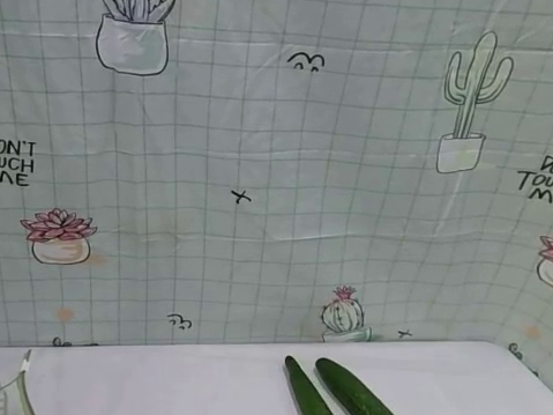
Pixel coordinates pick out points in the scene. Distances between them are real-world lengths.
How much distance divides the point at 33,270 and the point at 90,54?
28.4 cm

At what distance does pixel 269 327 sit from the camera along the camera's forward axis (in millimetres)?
745

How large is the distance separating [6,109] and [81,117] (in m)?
0.073

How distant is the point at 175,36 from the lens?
53.3 centimetres

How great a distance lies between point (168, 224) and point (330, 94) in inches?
9.24

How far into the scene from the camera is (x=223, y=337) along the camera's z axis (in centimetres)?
73.7

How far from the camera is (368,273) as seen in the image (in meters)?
0.738

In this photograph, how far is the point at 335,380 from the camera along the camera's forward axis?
68.4 cm

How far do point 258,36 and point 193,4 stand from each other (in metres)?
0.071

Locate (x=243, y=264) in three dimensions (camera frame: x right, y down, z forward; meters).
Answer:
(-0.041, 0.077, 0.683)

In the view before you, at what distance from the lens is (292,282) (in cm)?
71.0

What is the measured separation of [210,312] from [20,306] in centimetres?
23.6

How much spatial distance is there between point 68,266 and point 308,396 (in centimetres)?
32.1

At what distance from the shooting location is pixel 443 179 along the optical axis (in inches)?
26.94

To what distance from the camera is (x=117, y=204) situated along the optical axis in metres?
0.604

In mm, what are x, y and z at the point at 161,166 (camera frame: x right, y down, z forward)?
(-125, -49, 598)

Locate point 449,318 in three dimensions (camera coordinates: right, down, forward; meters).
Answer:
(0.226, 0.166, 0.812)

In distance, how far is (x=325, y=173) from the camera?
2.145 feet
